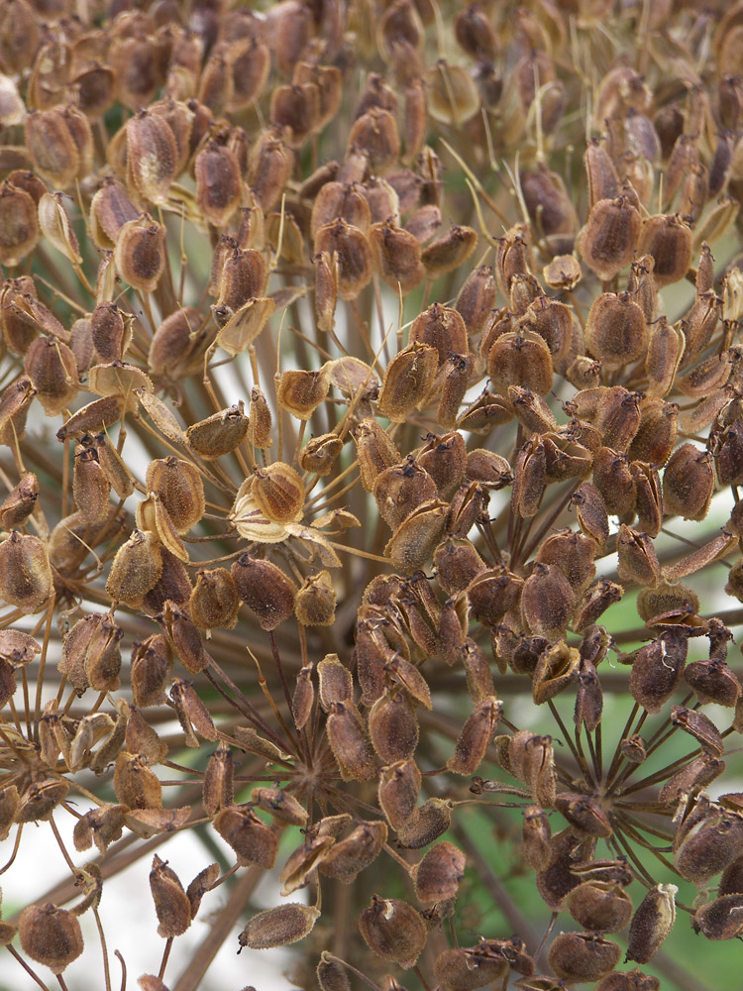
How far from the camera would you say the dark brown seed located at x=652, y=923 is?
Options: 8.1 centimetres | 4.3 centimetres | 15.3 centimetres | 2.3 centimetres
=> 15.3 centimetres
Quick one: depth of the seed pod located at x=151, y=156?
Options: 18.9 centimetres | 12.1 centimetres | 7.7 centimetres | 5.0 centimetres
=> 18.9 centimetres
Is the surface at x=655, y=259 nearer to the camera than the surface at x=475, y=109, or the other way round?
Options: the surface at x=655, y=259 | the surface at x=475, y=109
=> the surface at x=655, y=259
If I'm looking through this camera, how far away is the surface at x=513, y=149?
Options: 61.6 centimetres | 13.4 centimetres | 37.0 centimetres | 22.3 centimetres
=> 22.3 centimetres
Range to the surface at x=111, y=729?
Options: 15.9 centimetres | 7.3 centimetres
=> 15.9 centimetres
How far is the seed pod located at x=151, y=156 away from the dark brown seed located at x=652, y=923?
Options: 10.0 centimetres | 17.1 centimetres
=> 10.0 centimetres
